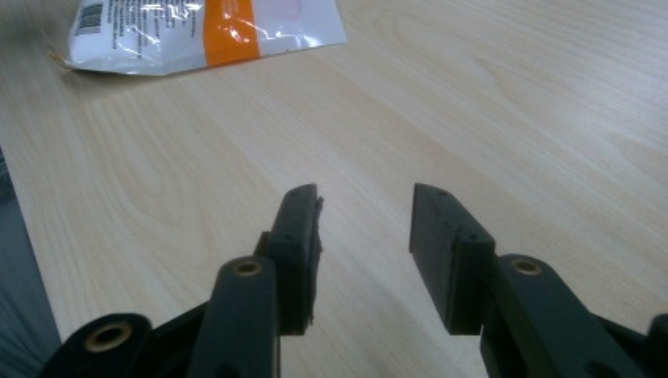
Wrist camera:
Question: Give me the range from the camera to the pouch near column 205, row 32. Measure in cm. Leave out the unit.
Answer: 23.5

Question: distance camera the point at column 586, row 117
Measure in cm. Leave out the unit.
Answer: 18.1

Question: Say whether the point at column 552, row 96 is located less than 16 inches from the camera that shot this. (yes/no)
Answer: Yes

